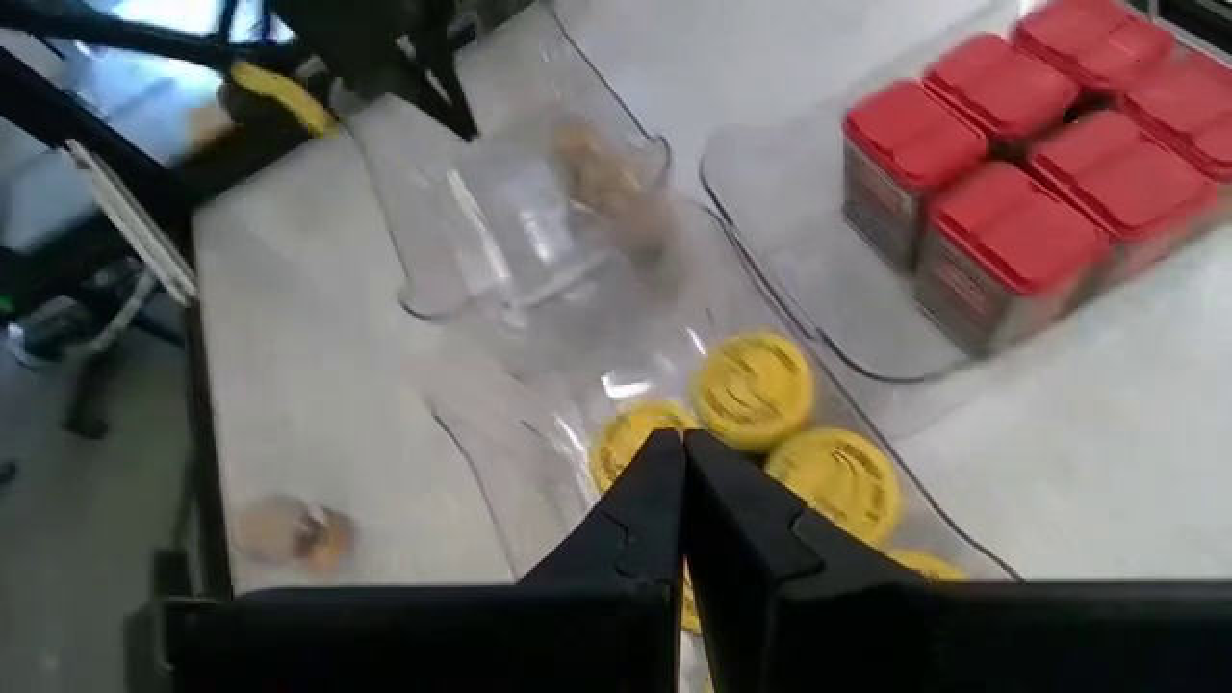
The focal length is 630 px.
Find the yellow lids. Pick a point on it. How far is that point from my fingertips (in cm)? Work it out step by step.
Where the fingertips would meet: at (688, 454), depth: about 10.9 cm
Yellow lids: at (751, 385), depth: about 26.0 cm
Forward = object depth - fingertip depth = 26.0 - 10.9 = 15.1 cm
Right of the fingertips: about 4.1 cm
Down from the fingertips: about -0.2 cm
Distance = sqrt(forward^2 + right^2 + down^2) = sqrt(15.1^2 + 4.1^2 + (-0.2)^2) = 15.6 cm
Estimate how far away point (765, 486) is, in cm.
8.1
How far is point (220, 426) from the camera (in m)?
0.482
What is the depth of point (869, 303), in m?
0.381
